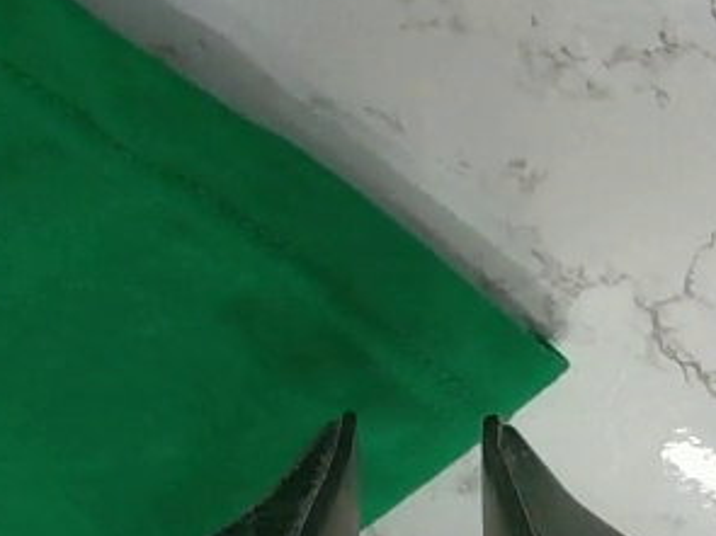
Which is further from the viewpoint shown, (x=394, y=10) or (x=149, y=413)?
(x=149, y=413)

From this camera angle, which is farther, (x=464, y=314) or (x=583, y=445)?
(x=583, y=445)

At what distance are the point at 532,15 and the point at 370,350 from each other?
6.3 centimetres

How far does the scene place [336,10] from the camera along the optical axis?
14.4 cm

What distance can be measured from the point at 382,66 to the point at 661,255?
5.9 centimetres

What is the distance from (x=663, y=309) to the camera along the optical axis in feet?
0.552

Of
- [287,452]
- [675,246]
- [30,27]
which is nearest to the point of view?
[30,27]

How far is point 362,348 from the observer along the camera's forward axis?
16.8 cm

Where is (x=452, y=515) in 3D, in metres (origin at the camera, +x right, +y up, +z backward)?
(0.020, -0.052, -0.198)

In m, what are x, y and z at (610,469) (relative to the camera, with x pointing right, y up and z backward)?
(0.052, -0.041, -0.189)

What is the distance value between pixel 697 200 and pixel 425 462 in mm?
70

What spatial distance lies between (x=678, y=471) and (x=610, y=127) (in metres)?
0.079

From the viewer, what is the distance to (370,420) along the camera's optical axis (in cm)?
17.7

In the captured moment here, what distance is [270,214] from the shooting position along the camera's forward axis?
0.157 metres

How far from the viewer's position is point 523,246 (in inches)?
6.43

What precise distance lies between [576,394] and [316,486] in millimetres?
81

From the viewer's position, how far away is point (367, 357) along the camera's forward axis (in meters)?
0.169

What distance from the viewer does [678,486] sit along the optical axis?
0.625 ft

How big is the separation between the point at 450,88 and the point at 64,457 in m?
0.104

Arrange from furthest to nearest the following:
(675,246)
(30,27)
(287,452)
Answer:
(287,452)
(675,246)
(30,27)

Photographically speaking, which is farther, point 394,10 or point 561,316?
point 561,316

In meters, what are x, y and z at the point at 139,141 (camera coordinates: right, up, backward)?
(-0.033, 0.019, -0.150)

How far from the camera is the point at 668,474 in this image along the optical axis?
18.9 centimetres
